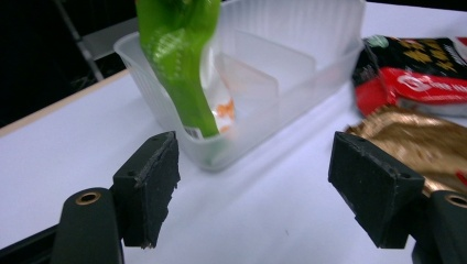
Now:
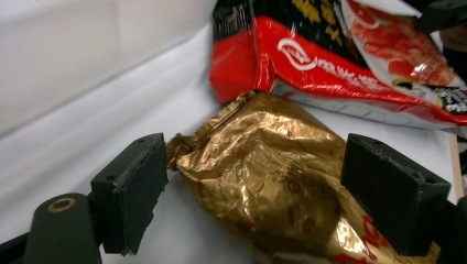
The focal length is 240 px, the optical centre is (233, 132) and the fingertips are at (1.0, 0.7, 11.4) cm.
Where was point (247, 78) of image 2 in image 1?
[380, 101]
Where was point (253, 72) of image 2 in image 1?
[384, 96]
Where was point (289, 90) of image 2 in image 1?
[412, 104]
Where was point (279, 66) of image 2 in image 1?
[401, 91]
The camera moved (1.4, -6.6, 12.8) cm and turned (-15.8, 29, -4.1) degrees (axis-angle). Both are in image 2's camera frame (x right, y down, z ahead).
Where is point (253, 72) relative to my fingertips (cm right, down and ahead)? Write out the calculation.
In image 1: (384, 96)
Lens distortion: small
Corrected for the turn = (384, 96) rotated by (15.8, -29, 4.1) degrees = (255, 41)
Parallax in y = 41 - 72 = -31 px
Pixels from centre = 41 - 132 = -91 px
Depth = (focal length * move down - pixels from centre * move ahead) / parallax = (240 * (-6.6) - (-91) * 12.8) / (-31) = (-1584 - (-1164.8)) / (-31) = -419.2 / (-31) = 13.5 cm
Right of the camera = (x - centre x) * depth / focal length = (253 - 233) * 13.5 / 240 = 1.1 cm
Down from the camera = (y - centre y) * depth / focal length = (72 - 132) * 13.5 / 240 = -3.4 cm
From the fingertips = (right, down, depth) - fingertips = (1.1, -3.4, 13.5) - (1.0, 0.7, 11.4) = (0.1, -4.1, 2.1) cm
Between the fingers? no
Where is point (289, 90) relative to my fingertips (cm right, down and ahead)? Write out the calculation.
In image 1: (412, 104)
Lens distortion: small
Corrected for the turn = (412, 104) rotated by (15.8, -29, 4.1) degrees = (274, 52)
Parallax in y = 52 - 90 = -38 px
Pixels from centre = 52 - 132 = -80 px
Depth = (focal length * move down - pixels from centre * move ahead) / parallax = (240 * (-6.6) - (-80) * 12.8) / (-38) = (-1584 - (-1024)) / (-38) = -560 / (-38) = 14.7 cm
Right of the camera = (x - centre x) * depth / focal length = (289 - 233) * 14.7 / 240 = 3.4 cm
Down from the camera = (y - centre y) * depth / focal length = (90 - 132) * 14.7 / 240 = -2.6 cm
From the fingertips = (right, down, depth) - fingertips = (3.4, -2.6, 14.7) - (1.0, 0.7, 11.4) = (2.4, -3.3, 3.3) cm
Between the fingers? no
